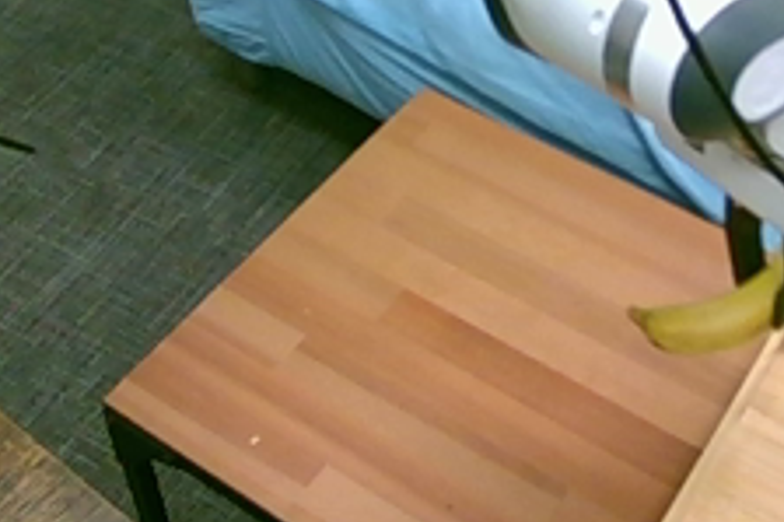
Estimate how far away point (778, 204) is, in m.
0.87
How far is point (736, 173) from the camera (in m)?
0.89
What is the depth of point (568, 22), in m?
0.74
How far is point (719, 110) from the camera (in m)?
0.70
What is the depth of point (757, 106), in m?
0.71
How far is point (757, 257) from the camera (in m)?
0.93
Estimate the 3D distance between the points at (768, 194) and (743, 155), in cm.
2.8
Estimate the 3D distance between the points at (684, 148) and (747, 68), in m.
0.24
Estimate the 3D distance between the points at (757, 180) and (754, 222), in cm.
4.6
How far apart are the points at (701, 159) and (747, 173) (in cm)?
4.3
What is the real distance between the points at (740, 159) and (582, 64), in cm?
18.1
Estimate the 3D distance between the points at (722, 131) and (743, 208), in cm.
21.4
